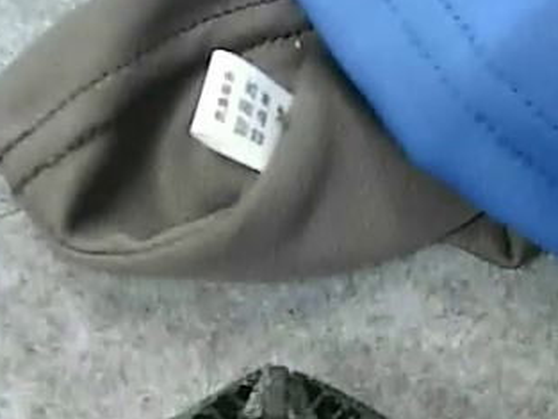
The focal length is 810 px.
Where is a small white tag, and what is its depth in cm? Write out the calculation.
Position in the image: (241, 113)
Edges: (201, 91), (282, 132)
Apparent size = √((282 − 201)² + (132 − 91)²) = 91 px
Physical size ≈ 1.4 cm
Distance from the camera = focal length × physical size / apparent size = 810 × 1.4 / 91 = 12.5 cm
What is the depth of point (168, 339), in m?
0.141
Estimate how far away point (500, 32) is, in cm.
10.9
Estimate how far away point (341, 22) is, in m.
0.123
